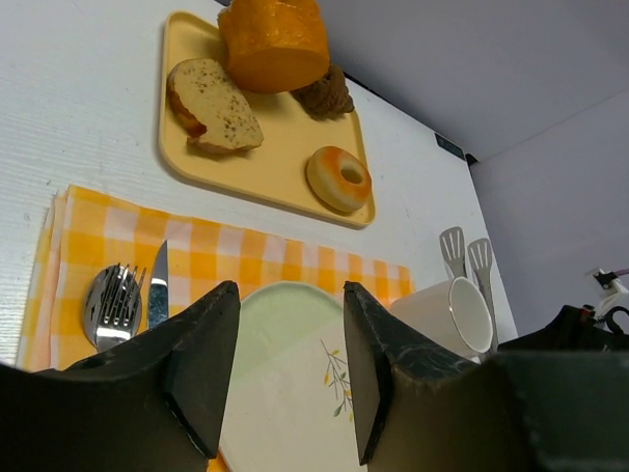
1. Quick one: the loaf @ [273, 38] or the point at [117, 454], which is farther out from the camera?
the loaf @ [273, 38]
